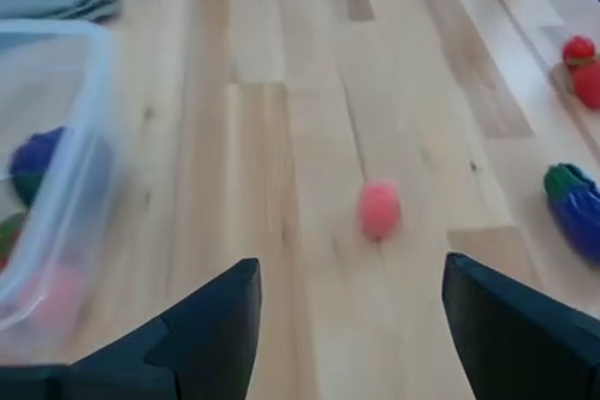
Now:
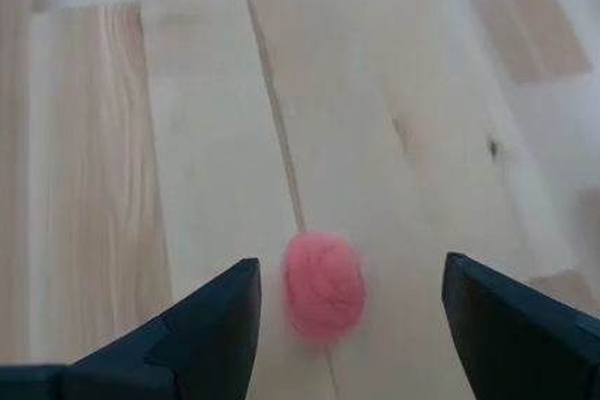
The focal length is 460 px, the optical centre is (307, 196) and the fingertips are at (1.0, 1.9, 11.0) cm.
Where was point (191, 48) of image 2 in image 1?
[312, 107]
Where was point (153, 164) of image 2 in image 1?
[291, 157]
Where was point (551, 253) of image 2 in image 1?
[501, 217]
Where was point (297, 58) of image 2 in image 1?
[369, 116]
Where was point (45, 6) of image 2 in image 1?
[236, 81]
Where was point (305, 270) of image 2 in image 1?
[369, 197]
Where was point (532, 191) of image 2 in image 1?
[493, 188]
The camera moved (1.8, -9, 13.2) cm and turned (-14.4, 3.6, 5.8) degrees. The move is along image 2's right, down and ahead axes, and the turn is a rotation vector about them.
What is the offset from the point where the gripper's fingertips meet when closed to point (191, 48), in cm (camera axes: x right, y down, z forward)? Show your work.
In image 1: (312, 107)
Lens distortion: small
With the camera's turn undone = (312, 107) rotated by (14.4, -3.6, -5.8) degrees = (266, -21)
Disparity in x = 266 - 191 = 75 px
Pixels from centre = 266 - 307 = -41 px
Depth = (focal length × move right - pixels from centre × move ahead) / disparity = (460 × 1.8 - (-41) × 13.2) / 75 = (828 - (-541.2)) / 75 = 1369.2 / 75 = 18.3 cm
Right of the camera = (x - centre x) × depth / focal length = (191 - 307) × 18.3 / 460 = -4.6 cm
Down from the camera = (y - centre y) × depth / focal length = (48 - 196) × 18.3 / 460 = -5.9 cm
From the fingertips = (right, down, depth) - fingertips = (-4.6, -5.9, 18.3) - (1.0, 1.9, 11.0) = (-5.6, -7.8, 7.3) cm
Between the fingers? no
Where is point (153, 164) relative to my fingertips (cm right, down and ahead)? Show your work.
In image 1: (291, 157)
Lens distortion: small
With the camera's turn undone = (291, 157) rotated by (14.4, -3.6, -5.8) degrees = (250, 39)
Disparity in y = 39 - 164 = -125 px
Pixels from centre = 39 - 196 = -157 px
Depth = (focal length × move down - pixels from centre × move ahead) / disparity = (460 × (-9) - (-157) × 13.2) / (-125) = (-4140 - (-2072.4)) / (-125) = -2067.6 / (-125) = 16.5 cm
Right of the camera = (x - centre x) × depth / focal length = (153 - 307) × 16.5 / 460 = -5.5 cm
Down from the camera = (y - centre y) × depth / focal length = (164 - 196) × 16.5 / 460 = -1.1 cm
From the fingertips = (right, down, depth) - fingertips = (-5.5, -1.1, 16.5) - (1.0, 1.9, 11.0) = (-6.5, -3.0, 5.5) cm
Between the fingers? no
